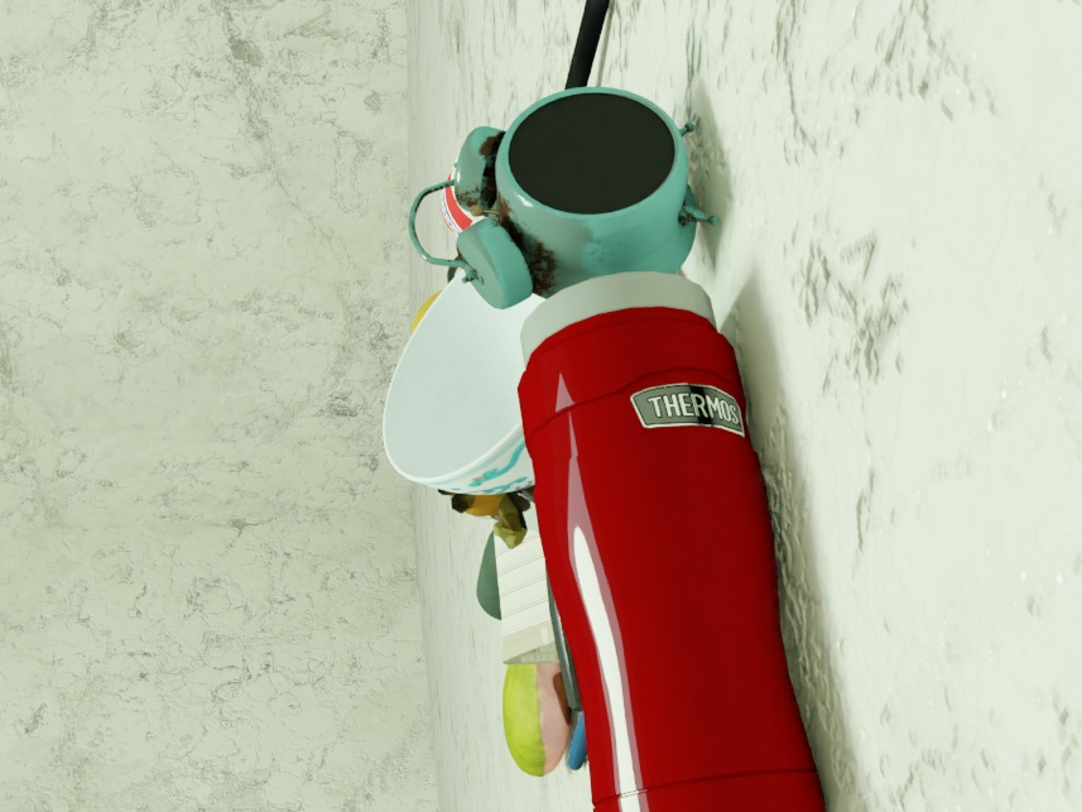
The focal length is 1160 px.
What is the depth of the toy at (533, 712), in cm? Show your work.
Opposite edges: (536, 664), (540, 777)
Physical size ~ 8.5 cm
Size in the image = sqrt((540 - 536)**2 + (777 - 664)**2) = 113 px
Distance = focal length * physical size / size in the image = 1160 * 8.5 / 113 = 87.3 cm
